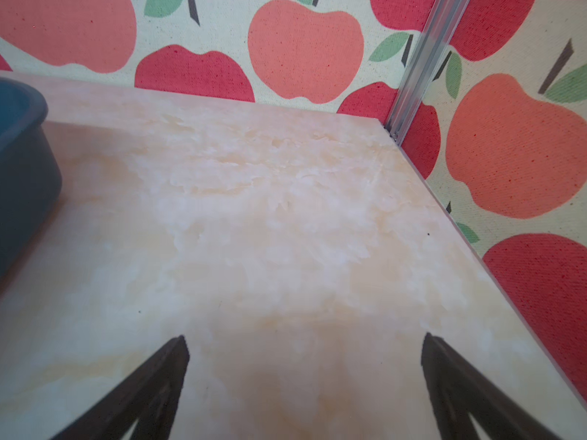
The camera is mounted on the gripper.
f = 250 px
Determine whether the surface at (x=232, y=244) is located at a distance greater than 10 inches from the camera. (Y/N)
N
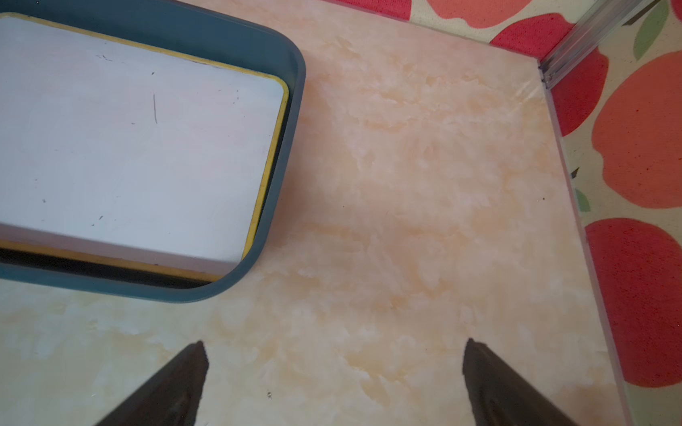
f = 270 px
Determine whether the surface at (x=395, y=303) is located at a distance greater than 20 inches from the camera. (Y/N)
N
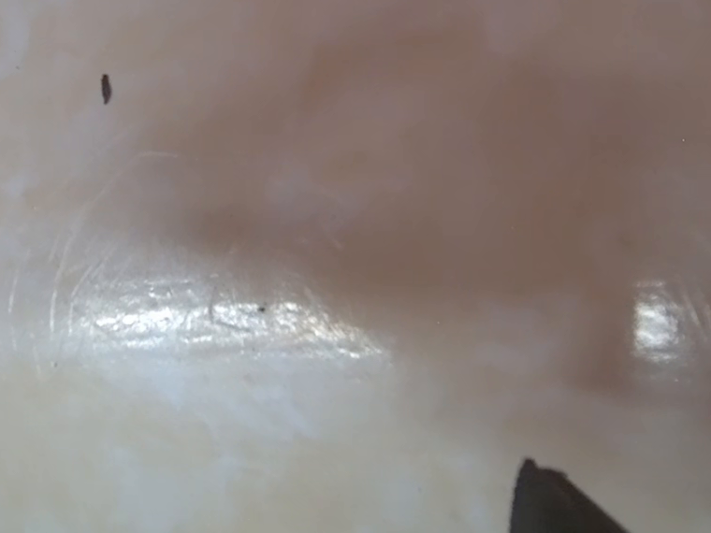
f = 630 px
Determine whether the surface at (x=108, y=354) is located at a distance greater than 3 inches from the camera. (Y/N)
Y
